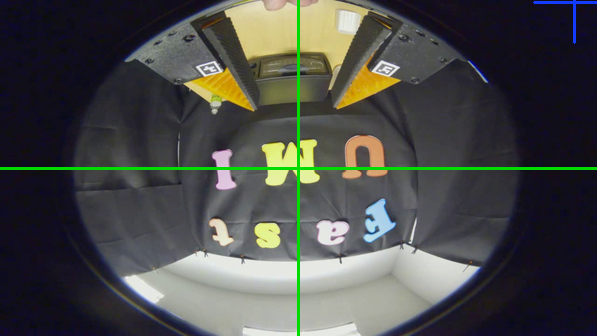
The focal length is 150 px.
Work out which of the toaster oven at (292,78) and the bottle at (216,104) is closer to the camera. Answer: the toaster oven
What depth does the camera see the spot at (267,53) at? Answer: 48.4 centimetres
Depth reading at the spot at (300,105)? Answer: 90.1 centimetres
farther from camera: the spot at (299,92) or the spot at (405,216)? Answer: the spot at (405,216)
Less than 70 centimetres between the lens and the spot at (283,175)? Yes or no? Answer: no
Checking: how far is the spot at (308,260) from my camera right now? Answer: 96.6 centimetres
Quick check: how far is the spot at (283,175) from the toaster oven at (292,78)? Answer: 67.2 centimetres
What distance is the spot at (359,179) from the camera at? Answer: 94.4 centimetres
